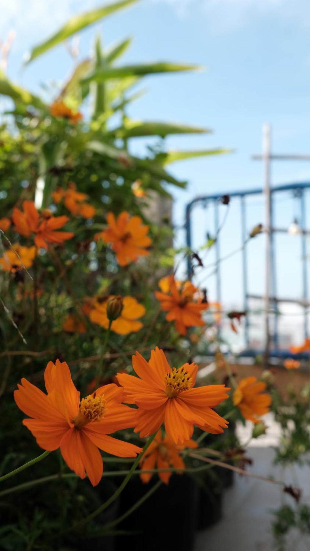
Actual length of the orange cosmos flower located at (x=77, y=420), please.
2 inches
